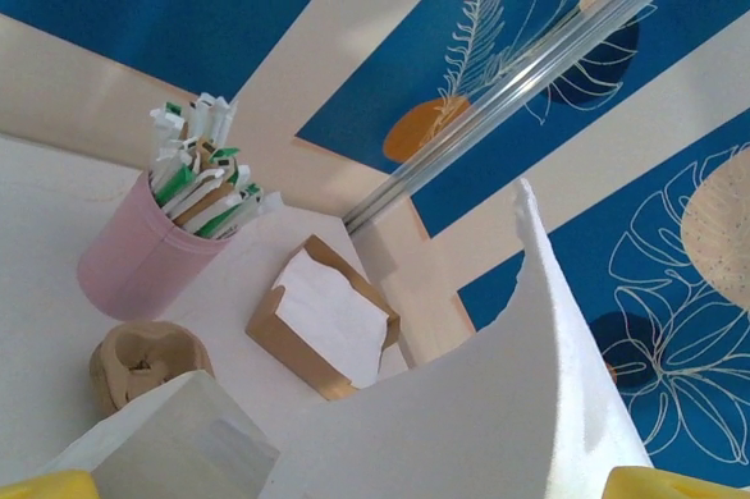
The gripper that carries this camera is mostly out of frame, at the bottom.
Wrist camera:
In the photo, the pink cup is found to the left of the gripper.
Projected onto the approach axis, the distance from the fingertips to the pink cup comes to 14.7 in.
